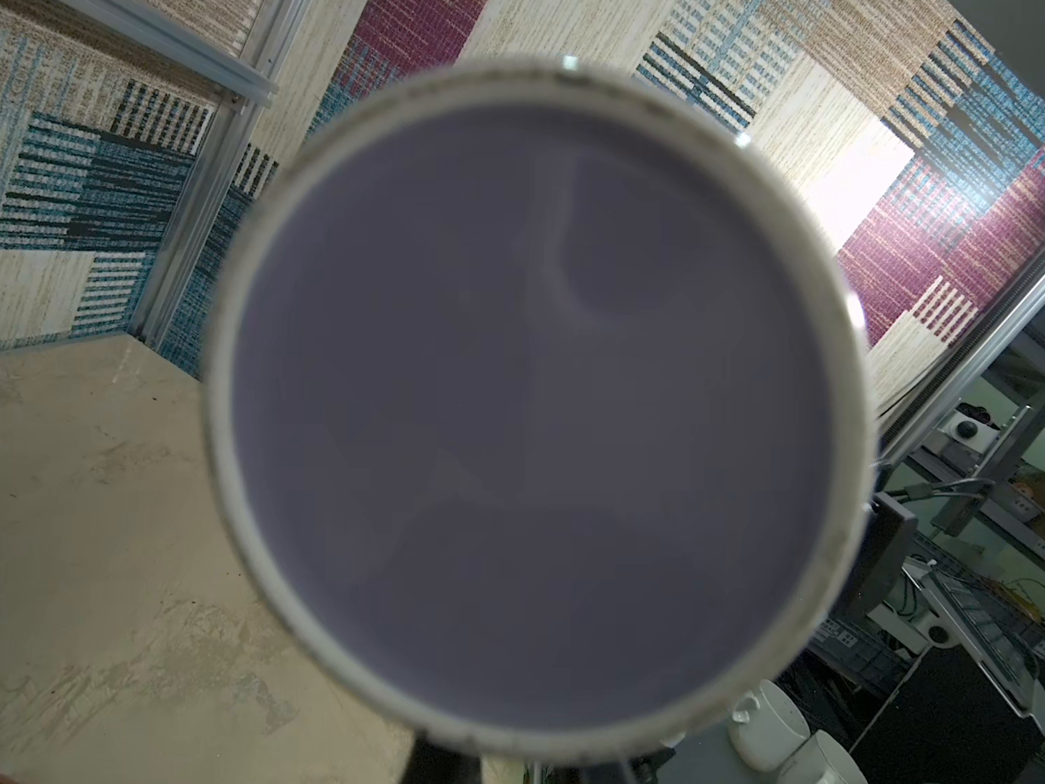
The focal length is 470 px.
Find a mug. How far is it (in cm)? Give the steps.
Location: (767, 724)
Edges: (738, 752), (793, 701)
Size in the image = √((793 - 738)² + (752 - 701)²) = 75 px
Actual size ≈ 11.6 cm
Depth = focal length × actual size / size in the image = 470 × 11.6 / 75 = 72.7 cm
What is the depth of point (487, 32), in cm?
60.6
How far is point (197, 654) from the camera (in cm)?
40.3
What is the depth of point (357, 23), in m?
0.614
